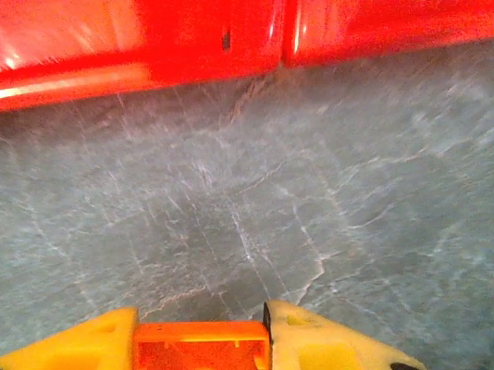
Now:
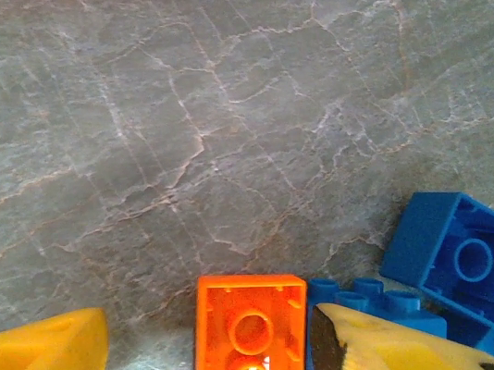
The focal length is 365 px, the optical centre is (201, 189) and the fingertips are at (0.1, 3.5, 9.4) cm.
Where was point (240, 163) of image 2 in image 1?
[358, 285]
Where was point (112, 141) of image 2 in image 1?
[241, 263]
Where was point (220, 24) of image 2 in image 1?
[339, 156]
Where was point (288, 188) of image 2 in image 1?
[404, 310]
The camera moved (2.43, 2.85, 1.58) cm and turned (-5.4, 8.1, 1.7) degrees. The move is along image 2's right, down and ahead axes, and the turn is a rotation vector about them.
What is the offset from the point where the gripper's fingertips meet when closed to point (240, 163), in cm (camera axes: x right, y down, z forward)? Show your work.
Match in image 1: (358, 285)
Lens distortion: small
Without the rotation = (358, 285) rotated by (5.4, -8.1, -1.7) degrees = (300, 242)
Disparity in y = 242 − 163 = 79 px
Pixels from centre = 242 − 189 = 53 px
Depth = (focal length × move down − pixels from centre × move ahead) ÷ disparity = (365 × 2.85 − 53 × 1.58) ÷ 79 = (1040.25 − 83.74) ÷ 79 = 956.51 ÷ 79 = 12.1 cm
Right of the camera = (x − centre x) × depth ÷ focal length = (240 − 201) × 12.1 ÷ 365 = 1.3 cm
Down from the camera = (y − centre y) × depth ÷ focal length = (163 − 189) × 12.1 ÷ 365 = -0.9 cm
Offset = (right, down, depth) − fingertips = (1.3, -0.9, 12.1) − (0.1, 3.5, 9.4) = (1.2, -4.4, 2.7) cm
Between the fingers? no
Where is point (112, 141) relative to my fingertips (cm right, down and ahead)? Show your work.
Match in image 1: (241, 263)
Lens distortion: small
Without the rotation = (241, 263) rotated by (5.4, -8.1, -1.7) degrees = (191, 227)
Disparity in y = 227 − 141 = 86 px
Pixels from centre = 227 − 189 = 38 px
Depth = (focal length × move down − pixels from centre × move ahead) ÷ disparity = (365 × 2.85 − 38 × 1.58) ÷ 86 = (1040.25 − 60.04) ÷ 86 = 980.21 ÷ 86 = 11.4 cm
Right of the camera = (x − centre x) × depth ÷ focal length = (112 − 201) × 11.4 ÷ 365 = -2.8 cm
Down from the camera = (y − centre y) × depth ÷ focal length = (141 − 189) × 11.4 ÷ 365 = -1.5 cm
Offset = (right, down, depth) − fingertips = (-2.8, -1.5, 11.4) − (0.1, 3.5, 9.4) = (-2.9, -5.0, 2.0) cm
Between the fingers? no
